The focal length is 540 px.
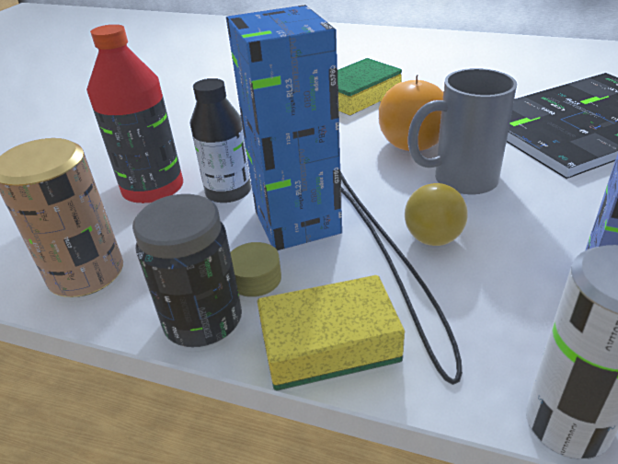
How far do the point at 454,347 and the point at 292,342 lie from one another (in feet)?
0.401

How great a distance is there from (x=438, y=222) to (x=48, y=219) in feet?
1.021

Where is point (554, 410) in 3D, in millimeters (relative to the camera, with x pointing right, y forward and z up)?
(144, 311, -105)

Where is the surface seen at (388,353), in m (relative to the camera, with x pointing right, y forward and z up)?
(0.057, 0.383, -0.087)

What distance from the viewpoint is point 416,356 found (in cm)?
39.7

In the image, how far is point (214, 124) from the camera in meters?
0.518

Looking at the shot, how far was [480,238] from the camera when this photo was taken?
1.635 ft

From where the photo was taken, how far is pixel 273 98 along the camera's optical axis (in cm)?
41.3

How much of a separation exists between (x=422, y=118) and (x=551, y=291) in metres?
0.201

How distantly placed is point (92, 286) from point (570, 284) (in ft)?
1.224

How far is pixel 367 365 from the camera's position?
0.387 metres

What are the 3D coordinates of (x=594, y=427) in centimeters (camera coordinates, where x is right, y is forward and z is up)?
(16.3, 30.1, -11.2)

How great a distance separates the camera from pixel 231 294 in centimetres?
40.5

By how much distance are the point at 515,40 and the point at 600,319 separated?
773mm

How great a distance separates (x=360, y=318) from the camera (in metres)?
0.385

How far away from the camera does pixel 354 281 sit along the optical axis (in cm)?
41.6

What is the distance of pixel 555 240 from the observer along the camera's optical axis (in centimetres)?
48.9
